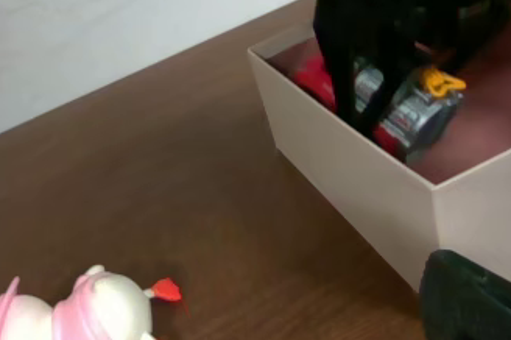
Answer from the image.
1. What forward advance puts the fingertips level with the pink duck toy at (86,336)? Use centimeters. Number only.
11.6
2. gripper to the pink duck toy at (86,336): go left or go right?
left
3. Based on the wrist camera, what up or down move of the end effector aligns it with the pink duck toy at (86,336)? Use centimeters. Number only. Positive means down.
15.9
